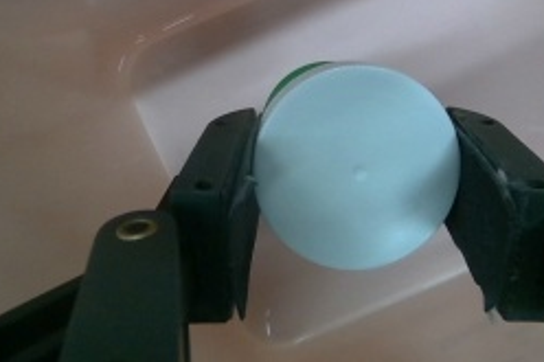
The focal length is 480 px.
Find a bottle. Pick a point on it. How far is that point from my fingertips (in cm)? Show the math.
Where the fingertips would meet: pixel (345, 148), depth ≈ 11.4 cm
Bottle: pixel (352, 167), depth ≈ 9.1 cm
Ahead = object depth - fingertip depth = 9.1 - 11.4 = -2.3 cm
Right of the fingertips ≈ -0.1 cm
Down from the fingertips ≈ 0.2 cm
Distance = √(ahead² + right² + down²) = √((-2.3)² + (-0.1)² + 0.2²) = 2.3 cm
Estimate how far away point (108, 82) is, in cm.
17.7
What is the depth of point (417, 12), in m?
0.195
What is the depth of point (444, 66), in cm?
19.9
